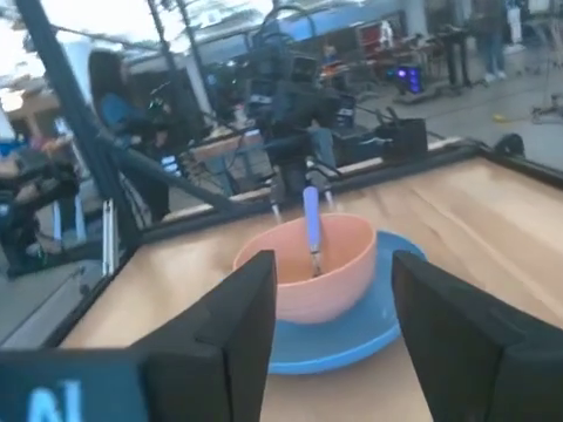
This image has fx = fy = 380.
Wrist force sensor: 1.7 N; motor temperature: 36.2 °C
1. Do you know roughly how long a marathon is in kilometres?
About 42 kilometres
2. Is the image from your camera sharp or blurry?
Somewhat blurry
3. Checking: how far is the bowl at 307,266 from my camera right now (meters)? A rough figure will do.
0.5 m
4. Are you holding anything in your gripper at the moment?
No, the gripper's fingers are open and don't appear to be holding anything.
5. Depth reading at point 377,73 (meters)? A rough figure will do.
4.4 m
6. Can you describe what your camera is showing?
A pink bowl with a purple-handled utensil in it sits on a blue plate on a wooden tabletop, with robotic equipment and people in a workspace behind it.
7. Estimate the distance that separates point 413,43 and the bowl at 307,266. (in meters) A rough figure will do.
4.7 m
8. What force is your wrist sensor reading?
The wrist force sensor is reading 1.7 N.
